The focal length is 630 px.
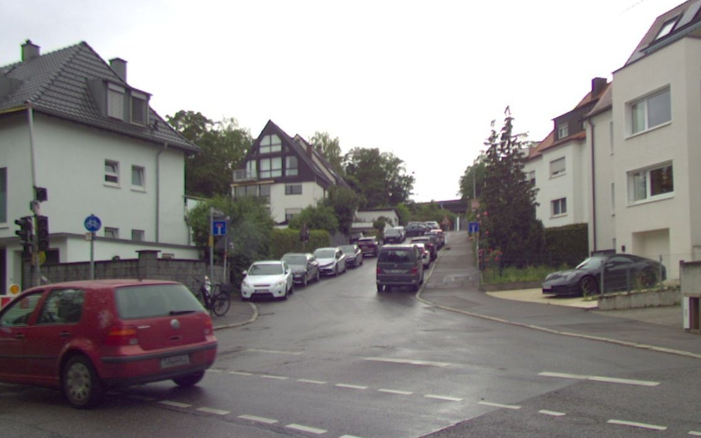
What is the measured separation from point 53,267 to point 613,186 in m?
25.5

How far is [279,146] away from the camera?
69957 millimetres

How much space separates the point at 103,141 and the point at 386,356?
21033mm

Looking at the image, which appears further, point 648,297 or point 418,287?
point 418,287

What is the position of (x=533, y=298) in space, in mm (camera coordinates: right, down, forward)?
(6571, 2790, 22336)

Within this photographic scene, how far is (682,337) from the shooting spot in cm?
1191

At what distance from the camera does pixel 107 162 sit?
91.6ft

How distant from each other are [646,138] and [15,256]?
25.8 meters

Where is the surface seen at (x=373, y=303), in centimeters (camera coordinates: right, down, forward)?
(87, 312, 2362)

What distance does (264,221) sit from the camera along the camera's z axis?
3047 centimetres

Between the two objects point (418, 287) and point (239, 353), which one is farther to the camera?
point (418, 287)

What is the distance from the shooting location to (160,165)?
30.4m

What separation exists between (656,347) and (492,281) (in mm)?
16258

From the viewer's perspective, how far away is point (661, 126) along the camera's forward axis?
87.0 feet

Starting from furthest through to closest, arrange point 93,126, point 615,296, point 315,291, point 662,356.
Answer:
point 315,291 → point 93,126 → point 615,296 → point 662,356

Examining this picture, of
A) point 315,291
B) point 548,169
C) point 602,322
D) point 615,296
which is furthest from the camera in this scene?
point 548,169

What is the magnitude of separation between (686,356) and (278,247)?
26340mm

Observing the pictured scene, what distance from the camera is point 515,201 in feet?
104

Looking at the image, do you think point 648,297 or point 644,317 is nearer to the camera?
point 644,317

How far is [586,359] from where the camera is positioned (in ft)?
31.1

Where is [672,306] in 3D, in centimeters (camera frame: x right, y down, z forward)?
(920, 244, 1770)

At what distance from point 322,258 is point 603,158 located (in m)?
16.6

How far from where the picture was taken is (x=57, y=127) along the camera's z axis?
25.9 metres
